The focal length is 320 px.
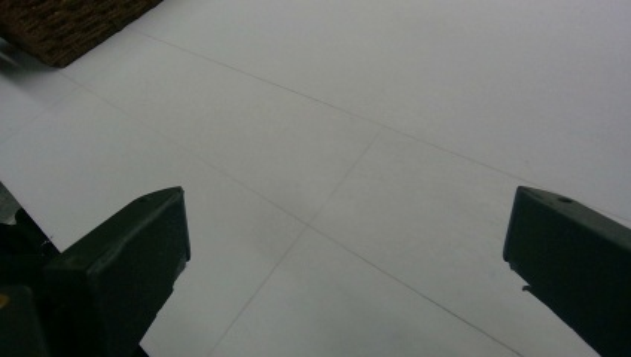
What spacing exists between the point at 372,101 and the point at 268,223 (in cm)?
12.4

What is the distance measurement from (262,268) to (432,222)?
0.103 meters

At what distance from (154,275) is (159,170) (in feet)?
0.648

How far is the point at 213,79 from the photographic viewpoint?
0.995 feet

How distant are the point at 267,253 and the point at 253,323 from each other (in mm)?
40

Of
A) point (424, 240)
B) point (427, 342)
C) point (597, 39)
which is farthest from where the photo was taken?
point (597, 39)

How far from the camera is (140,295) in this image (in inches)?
2.65

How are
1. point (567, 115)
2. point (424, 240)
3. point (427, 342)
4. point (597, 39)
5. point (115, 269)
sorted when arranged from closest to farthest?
1. point (115, 269)
2. point (427, 342)
3. point (424, 240)
4. point (567, 115)
5. point (597, 39)

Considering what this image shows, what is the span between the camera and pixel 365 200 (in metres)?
0.204

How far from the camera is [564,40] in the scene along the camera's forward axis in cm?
25.4

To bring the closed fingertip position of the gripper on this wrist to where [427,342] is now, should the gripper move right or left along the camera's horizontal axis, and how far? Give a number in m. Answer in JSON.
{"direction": "right", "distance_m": 0.046}

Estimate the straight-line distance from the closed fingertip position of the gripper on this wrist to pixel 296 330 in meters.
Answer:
0.094

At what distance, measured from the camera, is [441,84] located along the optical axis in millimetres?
250

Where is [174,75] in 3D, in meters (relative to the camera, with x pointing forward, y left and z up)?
(0.318, 0.138, 0.102)

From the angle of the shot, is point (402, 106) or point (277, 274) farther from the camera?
point (402, 106)

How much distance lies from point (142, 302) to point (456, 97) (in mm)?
239

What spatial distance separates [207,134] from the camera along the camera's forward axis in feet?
0.859

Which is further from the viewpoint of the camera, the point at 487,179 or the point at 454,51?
the point at 454,51

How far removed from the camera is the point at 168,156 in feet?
0.838

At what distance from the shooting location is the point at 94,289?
56 mm

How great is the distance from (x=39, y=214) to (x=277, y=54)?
0.777 ft

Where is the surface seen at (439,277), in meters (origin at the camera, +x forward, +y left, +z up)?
(0.171, -0.066, -0.053)

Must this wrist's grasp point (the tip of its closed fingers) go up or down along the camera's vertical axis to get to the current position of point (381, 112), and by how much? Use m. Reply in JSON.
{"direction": "up", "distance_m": 0.056}

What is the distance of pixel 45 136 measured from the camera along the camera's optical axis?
0.980 feet

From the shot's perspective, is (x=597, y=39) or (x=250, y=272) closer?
(x=250, y=272)

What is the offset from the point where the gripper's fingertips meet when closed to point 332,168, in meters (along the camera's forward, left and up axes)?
(0.110, -0.003, 0.013)

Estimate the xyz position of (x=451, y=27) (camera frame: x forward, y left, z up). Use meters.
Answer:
(0.287, -0.122, 0.134)
